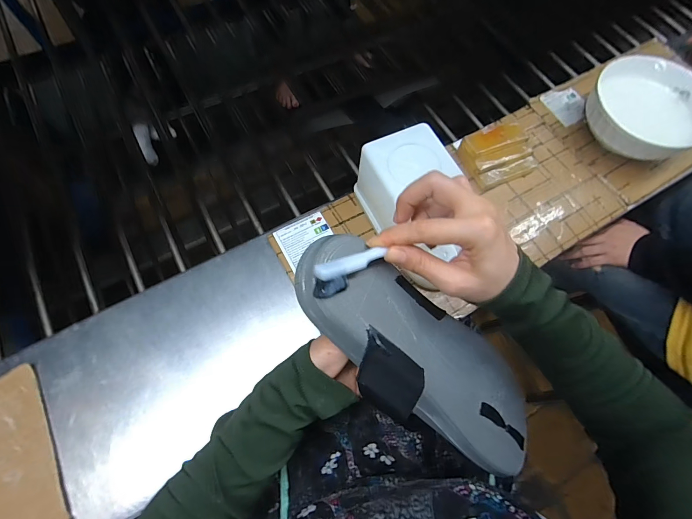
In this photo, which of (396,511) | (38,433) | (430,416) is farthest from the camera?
(38,433)

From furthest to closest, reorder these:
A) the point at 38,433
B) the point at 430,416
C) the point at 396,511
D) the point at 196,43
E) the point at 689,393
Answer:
the point at 196,43 → the point at 689,393 → the point at 38,433 → the point at 430,416 → the point at 396,511

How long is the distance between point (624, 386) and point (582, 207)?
328mm

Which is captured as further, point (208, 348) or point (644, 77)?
point (644, 77)

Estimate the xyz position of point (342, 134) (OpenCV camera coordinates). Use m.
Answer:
(-0.007, -0.217, 0.580)

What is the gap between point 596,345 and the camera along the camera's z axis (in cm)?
27.2

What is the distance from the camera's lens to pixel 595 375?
27.4 cm

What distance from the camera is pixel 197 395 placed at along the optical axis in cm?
40.1

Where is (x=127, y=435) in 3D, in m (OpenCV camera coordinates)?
(-0.248, 0.200, 0.381)

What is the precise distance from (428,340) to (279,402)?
13.0 cm

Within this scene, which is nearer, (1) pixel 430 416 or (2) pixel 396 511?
(2) pixel 396 511

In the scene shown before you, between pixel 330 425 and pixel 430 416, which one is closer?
pixel 430 416

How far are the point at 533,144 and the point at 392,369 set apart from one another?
491mm

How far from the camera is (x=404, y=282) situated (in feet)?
0.91

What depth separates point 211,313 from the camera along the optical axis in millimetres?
435

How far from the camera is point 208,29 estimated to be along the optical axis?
1053mm

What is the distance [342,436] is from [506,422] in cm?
19.2

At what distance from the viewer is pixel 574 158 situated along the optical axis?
21.67 inches

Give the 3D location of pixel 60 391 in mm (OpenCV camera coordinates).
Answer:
(-339, 157, 398)

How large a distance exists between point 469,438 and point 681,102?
65.4 cm

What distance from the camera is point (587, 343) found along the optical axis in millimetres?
271

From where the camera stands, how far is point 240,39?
1105 mm

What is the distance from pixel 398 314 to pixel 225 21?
1199 mm
